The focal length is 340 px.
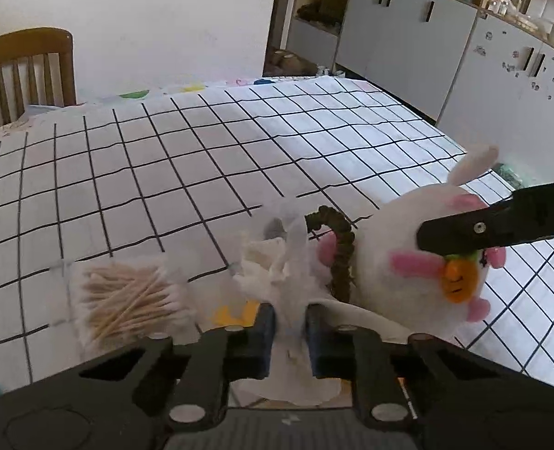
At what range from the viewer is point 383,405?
0.060m

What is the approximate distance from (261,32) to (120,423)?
1335 mm

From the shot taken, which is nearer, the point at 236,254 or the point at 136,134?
the point at 236,254

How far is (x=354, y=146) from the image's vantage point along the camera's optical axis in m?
0.387

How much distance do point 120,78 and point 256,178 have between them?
0.926 metres

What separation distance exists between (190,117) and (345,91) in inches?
10.14

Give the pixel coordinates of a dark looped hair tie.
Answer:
[341,254]

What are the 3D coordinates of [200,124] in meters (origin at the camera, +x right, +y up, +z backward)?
(-0.086, 0.114, -0.373)

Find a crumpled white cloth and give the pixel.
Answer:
(274, 273)

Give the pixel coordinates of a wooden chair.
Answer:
(7,75)

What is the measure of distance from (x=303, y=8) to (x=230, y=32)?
191.3cm

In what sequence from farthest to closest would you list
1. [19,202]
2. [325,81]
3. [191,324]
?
1. [325,81]
2. [19,202]
3. [191,324]

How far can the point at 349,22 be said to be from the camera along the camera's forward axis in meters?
2.169

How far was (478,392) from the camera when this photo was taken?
0.058m

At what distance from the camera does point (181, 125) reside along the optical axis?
0.366 m

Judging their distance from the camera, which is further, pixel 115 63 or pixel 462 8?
pixel 462 8

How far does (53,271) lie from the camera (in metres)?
0.210

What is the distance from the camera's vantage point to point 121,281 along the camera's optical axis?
194mm

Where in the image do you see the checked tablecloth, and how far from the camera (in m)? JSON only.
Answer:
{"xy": [155, 162], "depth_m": 0.311}

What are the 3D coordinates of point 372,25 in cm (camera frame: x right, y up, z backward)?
(64.0, 137.6, -202.9)

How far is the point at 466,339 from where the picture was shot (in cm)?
21.7
